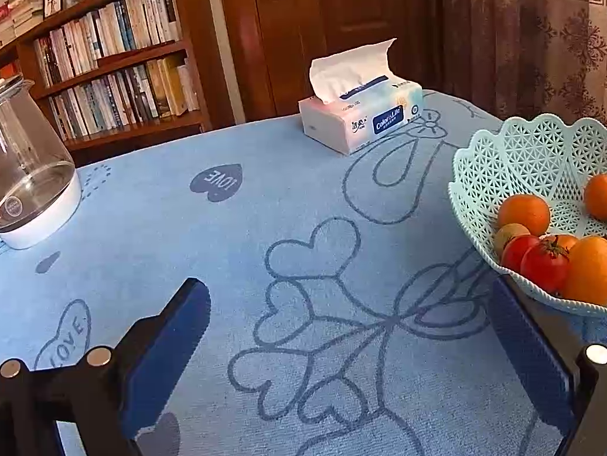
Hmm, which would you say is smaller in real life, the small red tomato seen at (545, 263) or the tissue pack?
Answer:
The small red tomato.
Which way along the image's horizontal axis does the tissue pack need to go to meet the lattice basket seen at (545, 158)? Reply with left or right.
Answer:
Right.
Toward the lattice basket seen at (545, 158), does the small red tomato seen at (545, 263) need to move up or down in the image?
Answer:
Up.
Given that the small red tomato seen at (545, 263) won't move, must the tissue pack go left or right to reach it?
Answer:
Right.
